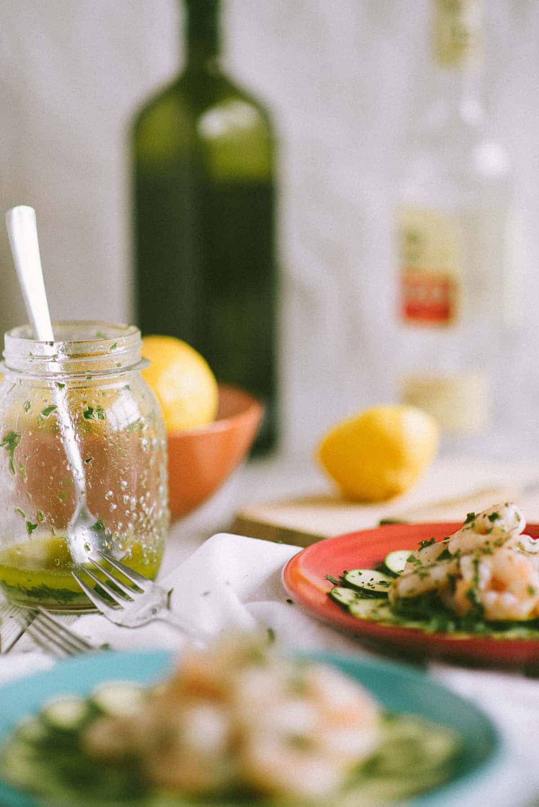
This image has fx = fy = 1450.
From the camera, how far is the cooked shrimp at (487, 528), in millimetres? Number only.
669
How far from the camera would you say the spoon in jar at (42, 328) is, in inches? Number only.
28.5
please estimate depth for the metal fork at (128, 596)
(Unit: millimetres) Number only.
673
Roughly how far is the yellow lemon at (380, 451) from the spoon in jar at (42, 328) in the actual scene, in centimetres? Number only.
27.9
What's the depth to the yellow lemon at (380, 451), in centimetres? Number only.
92.3
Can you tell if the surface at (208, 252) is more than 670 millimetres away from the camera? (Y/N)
Y
